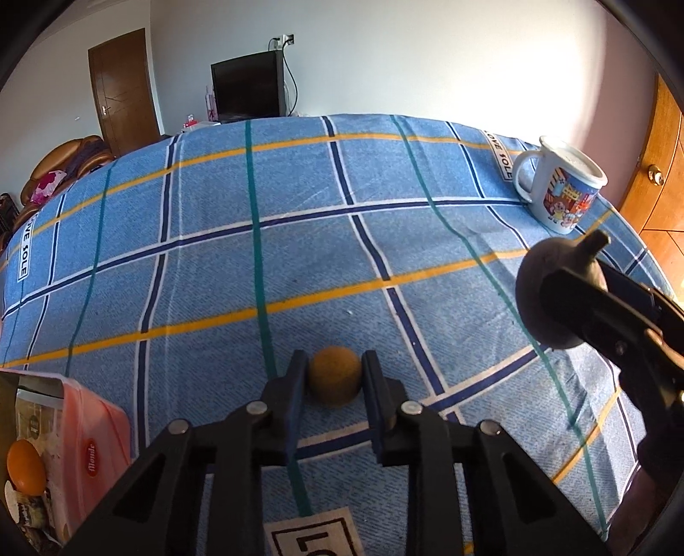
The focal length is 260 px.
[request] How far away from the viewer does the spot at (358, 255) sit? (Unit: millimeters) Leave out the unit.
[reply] 174
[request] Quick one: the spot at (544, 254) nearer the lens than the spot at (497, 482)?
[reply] No
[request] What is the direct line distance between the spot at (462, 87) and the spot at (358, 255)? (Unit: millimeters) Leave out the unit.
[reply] 1035
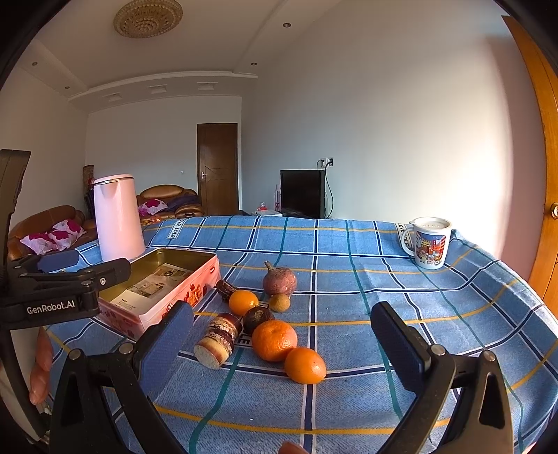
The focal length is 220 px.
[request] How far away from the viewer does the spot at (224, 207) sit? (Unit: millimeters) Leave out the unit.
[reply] 4553
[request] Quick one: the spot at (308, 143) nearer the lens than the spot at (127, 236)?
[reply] No
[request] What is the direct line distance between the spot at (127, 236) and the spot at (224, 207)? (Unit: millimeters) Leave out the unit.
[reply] 4268
